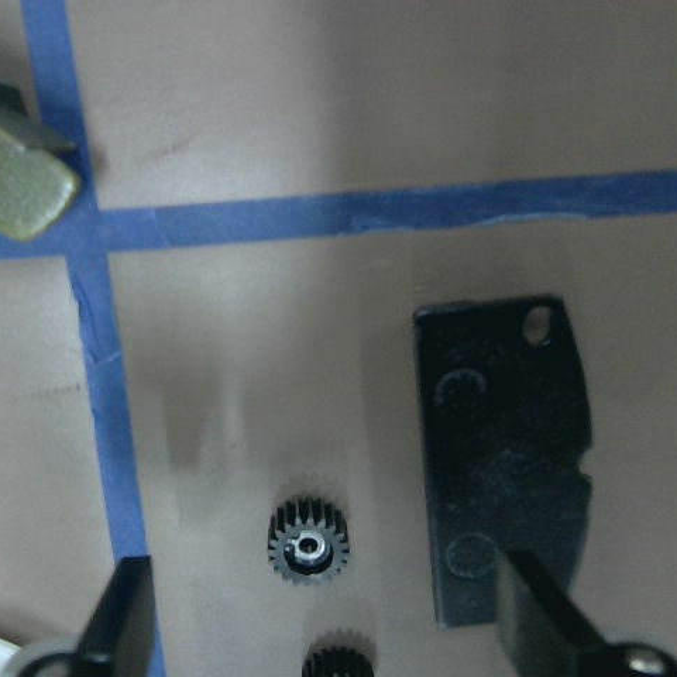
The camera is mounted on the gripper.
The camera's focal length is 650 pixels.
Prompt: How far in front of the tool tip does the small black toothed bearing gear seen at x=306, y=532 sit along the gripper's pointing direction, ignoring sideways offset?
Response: 13 mm

